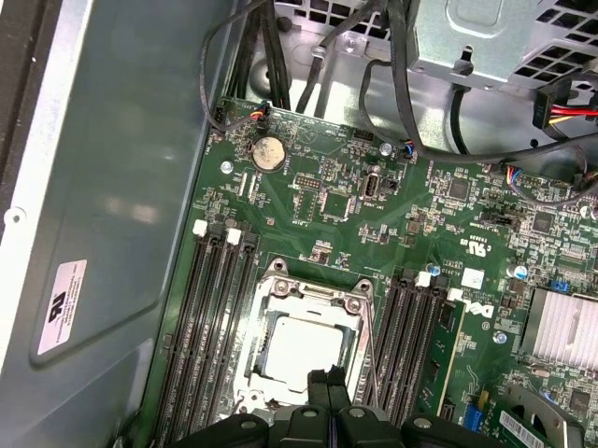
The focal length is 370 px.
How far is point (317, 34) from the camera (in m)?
0.251
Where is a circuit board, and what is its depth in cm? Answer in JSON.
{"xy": [349, 214], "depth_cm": 23.4}
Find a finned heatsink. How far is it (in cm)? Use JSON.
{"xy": [562, 330], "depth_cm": 22.5}
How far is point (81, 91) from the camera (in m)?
0.104
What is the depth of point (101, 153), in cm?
12.3
